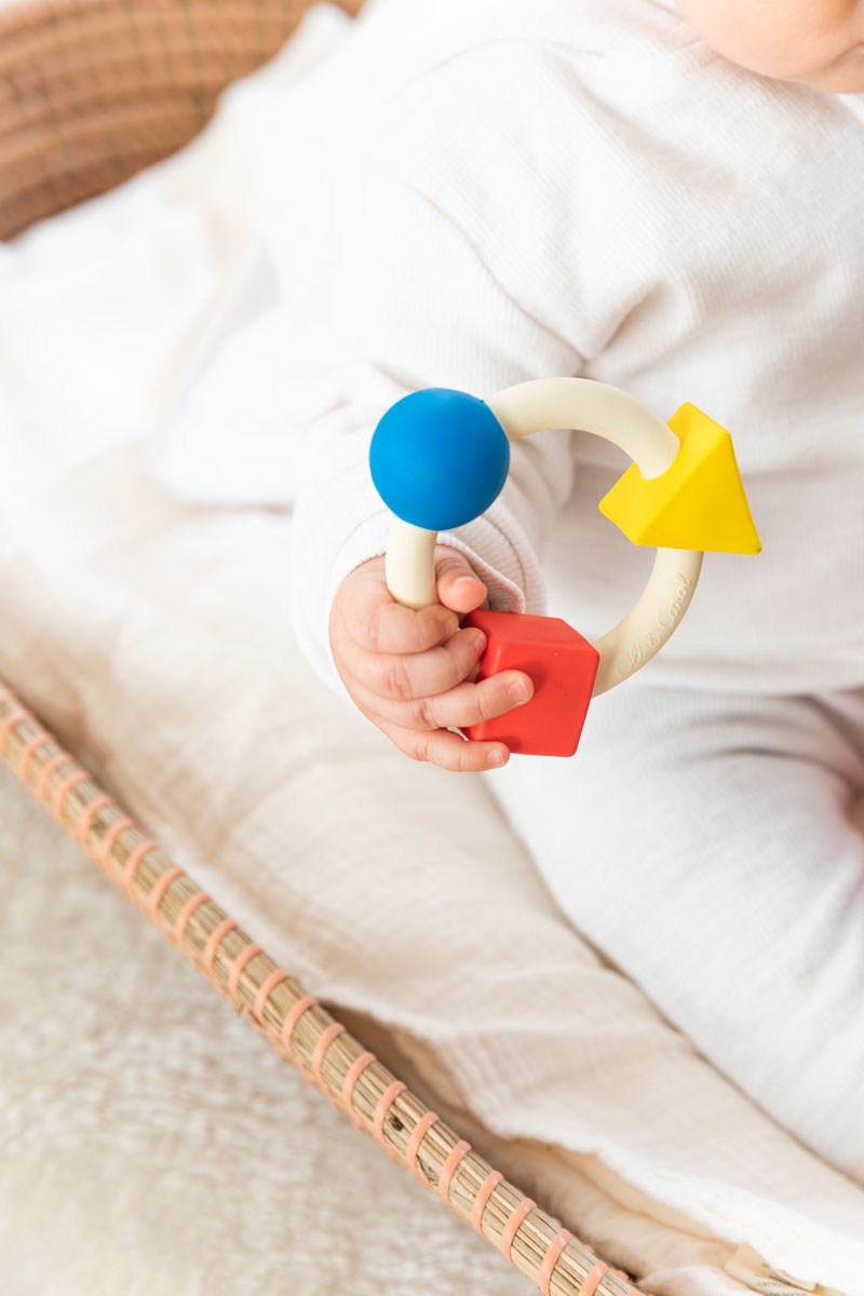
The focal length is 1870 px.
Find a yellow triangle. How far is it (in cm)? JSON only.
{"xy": [688, 495], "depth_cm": 50.6}
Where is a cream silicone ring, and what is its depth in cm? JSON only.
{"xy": [648, 461], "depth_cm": 51.4}
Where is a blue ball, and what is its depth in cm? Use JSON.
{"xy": [440, 458], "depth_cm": 45.5}
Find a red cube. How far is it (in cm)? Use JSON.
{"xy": [548, 676], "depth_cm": 51.7}
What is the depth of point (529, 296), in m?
0.62
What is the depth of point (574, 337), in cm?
63.0
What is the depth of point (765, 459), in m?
0.67
